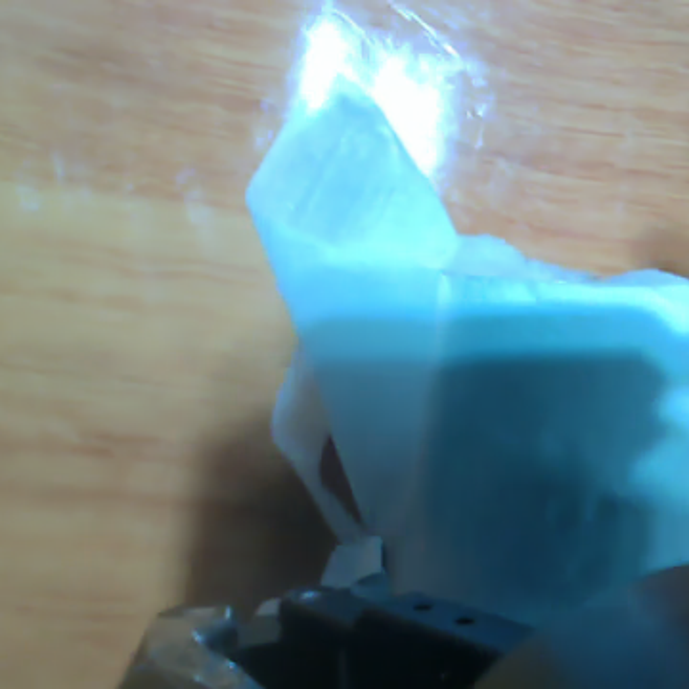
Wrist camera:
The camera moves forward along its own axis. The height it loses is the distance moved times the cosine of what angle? Roughly 7°
